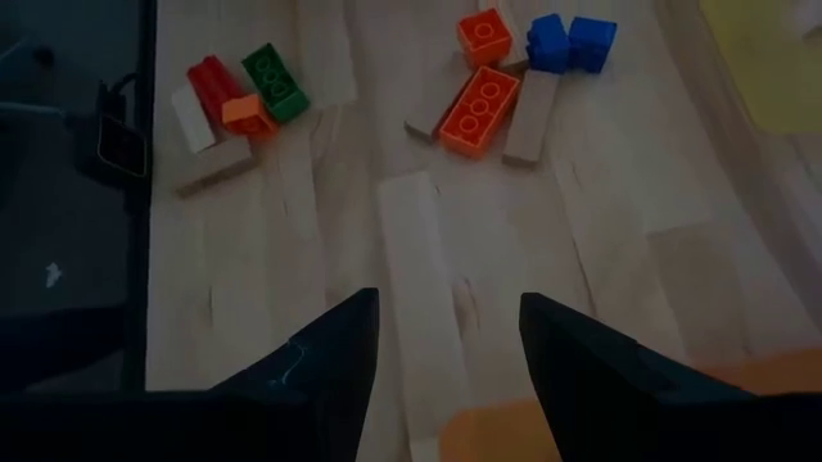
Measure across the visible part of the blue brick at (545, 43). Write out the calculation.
True size ~ 3.0 cm
Opposite edges: (528, 43), (569, 43)
Size in pixels = 569 - 528 = 41 px
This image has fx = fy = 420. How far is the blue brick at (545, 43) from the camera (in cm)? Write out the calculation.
Distance from the camera = focal length * true size / size in pixels = 420 * 3.0 / 41 = 30.7 cm
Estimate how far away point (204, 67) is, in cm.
36.4
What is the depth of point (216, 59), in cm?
36.8
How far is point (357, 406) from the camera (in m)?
0.08
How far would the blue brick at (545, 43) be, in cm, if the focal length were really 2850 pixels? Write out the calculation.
Distance from the camera = focal length * true size / size in pixels = 2850 * 3.0 / 41 = 208.5 cm
